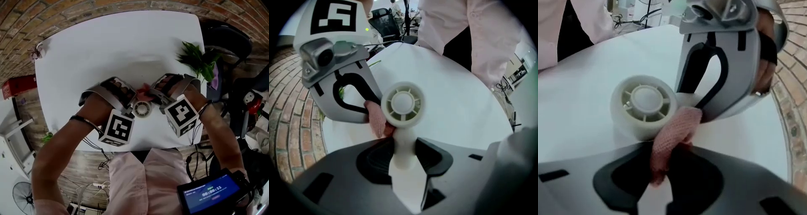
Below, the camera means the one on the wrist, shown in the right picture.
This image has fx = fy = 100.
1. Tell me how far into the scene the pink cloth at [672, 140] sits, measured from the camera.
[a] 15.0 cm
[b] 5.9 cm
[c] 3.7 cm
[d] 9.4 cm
[d] 9.4 cm
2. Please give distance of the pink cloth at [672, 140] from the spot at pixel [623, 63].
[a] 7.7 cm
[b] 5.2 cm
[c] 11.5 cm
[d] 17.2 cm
[d] 17.2 cm
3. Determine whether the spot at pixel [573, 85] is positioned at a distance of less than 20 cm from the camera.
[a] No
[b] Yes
[b] Yes
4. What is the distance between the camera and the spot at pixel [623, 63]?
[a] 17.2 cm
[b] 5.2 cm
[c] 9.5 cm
[a] 17.2 cm
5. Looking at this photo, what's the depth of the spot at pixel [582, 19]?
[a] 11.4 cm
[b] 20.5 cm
[a] 11.4 cm
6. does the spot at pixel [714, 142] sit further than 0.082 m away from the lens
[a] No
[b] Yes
[b] Yes
